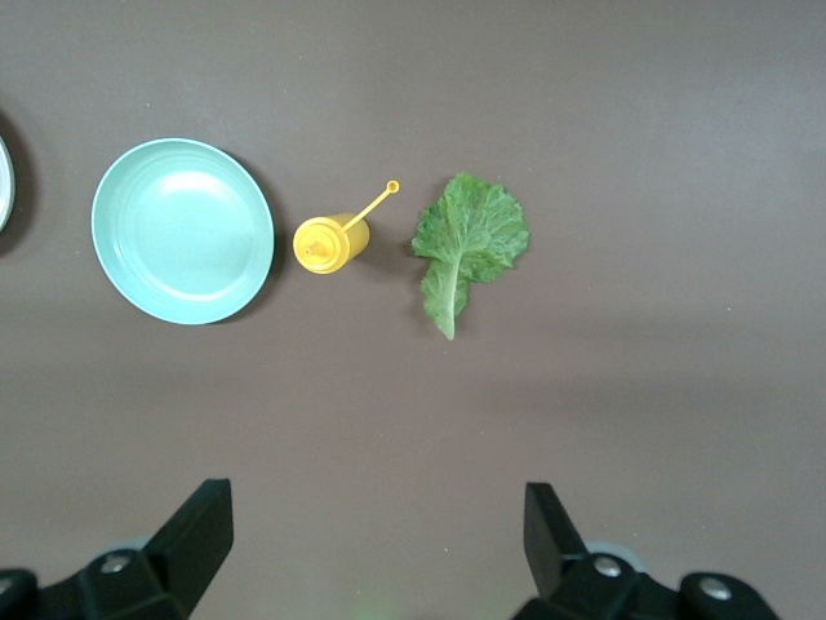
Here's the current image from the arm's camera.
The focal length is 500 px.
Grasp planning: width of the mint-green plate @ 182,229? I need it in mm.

Best guess: 198 millimeters.

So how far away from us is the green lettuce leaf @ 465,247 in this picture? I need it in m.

The depth is 0.532 meters.

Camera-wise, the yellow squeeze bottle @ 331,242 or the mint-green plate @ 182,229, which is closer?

Should be the yellow squeeze bottle.

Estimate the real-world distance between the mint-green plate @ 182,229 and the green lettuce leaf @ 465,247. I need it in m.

Around 0.313 meters.

